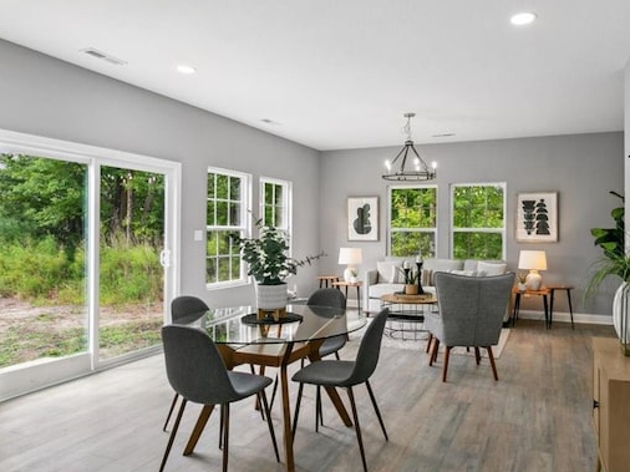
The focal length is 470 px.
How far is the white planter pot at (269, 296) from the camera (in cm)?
299.2
